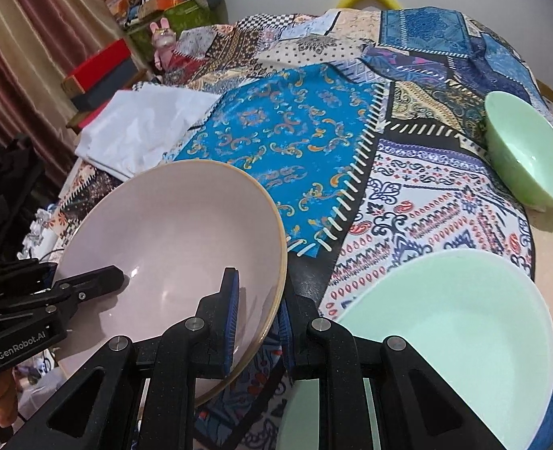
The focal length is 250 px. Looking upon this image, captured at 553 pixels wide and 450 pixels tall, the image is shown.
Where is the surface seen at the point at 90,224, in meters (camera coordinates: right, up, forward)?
(-0.141, -0.001, 0.151)

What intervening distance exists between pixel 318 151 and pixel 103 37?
167.5 centimetres

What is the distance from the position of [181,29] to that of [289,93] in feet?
4.324

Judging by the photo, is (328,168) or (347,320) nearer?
(347,320)

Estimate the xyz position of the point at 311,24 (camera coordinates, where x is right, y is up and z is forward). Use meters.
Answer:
(0.111, 0.543, 0.512)

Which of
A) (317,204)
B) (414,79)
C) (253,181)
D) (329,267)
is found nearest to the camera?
(253,181)

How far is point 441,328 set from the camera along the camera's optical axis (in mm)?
115

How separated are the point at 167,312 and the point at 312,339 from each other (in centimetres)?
11.8

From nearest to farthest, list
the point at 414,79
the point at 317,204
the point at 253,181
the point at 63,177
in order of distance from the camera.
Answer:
1. the point at 253,181
2. the point at 317,204
3. the point at 414,79
4. the point at 63,177

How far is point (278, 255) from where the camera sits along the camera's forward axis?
0.371 ft

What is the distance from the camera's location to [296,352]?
0.071m

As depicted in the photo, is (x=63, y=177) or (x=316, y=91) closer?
(x=316, y=91)

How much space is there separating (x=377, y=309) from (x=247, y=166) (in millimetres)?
163

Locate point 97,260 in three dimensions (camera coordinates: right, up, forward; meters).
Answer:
(-0.134, -0.029, 0.150)

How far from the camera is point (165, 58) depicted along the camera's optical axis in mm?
704

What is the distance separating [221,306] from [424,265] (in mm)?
110

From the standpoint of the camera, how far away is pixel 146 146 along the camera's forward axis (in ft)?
1.693

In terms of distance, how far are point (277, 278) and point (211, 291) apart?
7.0cm

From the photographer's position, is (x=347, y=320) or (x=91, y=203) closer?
(x=347, y=320)

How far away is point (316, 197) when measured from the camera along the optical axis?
19.7 cm

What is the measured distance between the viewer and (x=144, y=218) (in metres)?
0.173

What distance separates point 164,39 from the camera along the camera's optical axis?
25.68 inches

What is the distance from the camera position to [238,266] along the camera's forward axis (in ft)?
0.491
